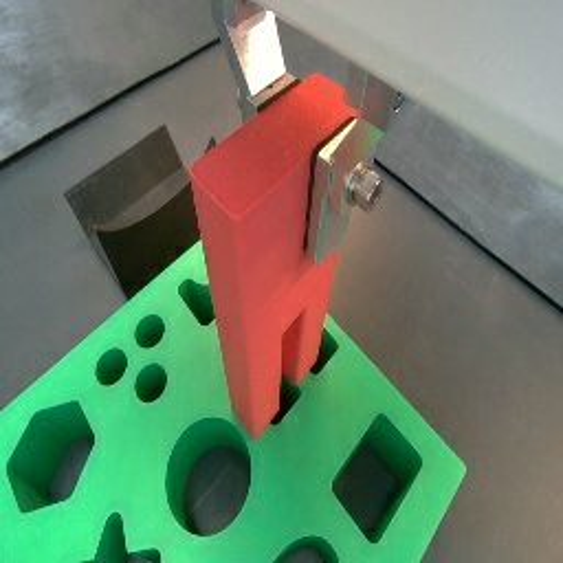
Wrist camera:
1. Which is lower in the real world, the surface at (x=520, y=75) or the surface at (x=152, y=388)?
the surface at (x=152, y=388)
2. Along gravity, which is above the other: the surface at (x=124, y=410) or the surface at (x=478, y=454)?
the surface at (x=124, y=410)
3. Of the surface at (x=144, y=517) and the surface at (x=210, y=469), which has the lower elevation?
the surface at (x=210, y=469)
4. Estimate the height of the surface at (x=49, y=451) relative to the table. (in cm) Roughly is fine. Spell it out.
two centimetres
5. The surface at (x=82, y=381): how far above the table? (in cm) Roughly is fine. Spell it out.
five centimetres
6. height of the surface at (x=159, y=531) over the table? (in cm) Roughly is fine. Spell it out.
five centimetres
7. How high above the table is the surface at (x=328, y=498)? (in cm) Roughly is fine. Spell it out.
five centimetres
